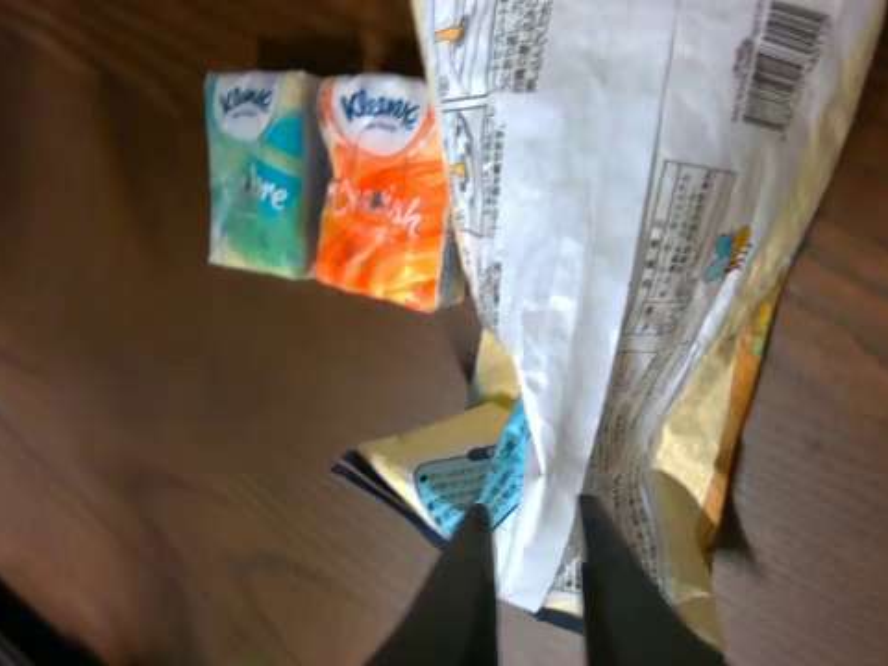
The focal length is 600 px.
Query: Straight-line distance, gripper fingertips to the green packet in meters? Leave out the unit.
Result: 0.176
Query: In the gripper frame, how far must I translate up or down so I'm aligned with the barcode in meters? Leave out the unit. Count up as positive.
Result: 0.077
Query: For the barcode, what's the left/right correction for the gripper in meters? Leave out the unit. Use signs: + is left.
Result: -0.058
